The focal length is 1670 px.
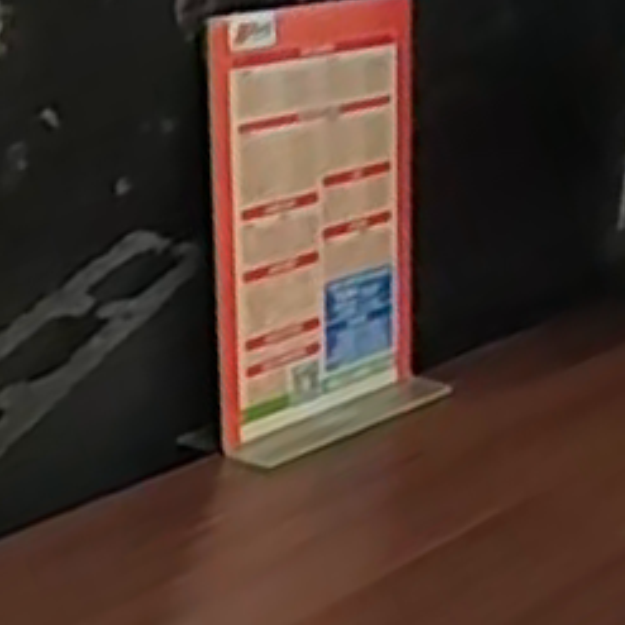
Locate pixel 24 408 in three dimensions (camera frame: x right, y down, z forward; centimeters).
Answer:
(-12.9, 4.3, 75.4)

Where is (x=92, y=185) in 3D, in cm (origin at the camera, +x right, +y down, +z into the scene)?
(-9.8, -5.6, 75.1)

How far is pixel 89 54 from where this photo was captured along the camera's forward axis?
0.722 m

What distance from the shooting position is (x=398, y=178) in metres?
0.892

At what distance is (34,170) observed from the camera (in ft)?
2.359

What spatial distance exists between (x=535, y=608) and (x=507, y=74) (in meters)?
0.325

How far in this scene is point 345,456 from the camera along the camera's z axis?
0.871m

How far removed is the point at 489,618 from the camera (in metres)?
0.774

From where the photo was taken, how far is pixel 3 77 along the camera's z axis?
0.694 meters

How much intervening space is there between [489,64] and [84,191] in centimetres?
30.4

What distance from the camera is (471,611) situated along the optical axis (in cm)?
76.9

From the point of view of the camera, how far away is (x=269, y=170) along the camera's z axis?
822 mm

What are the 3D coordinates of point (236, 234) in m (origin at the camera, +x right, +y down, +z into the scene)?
(-0.036, -0.037, 0.810)

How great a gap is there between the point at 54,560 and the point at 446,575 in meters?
0.178

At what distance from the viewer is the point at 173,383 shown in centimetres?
82.6
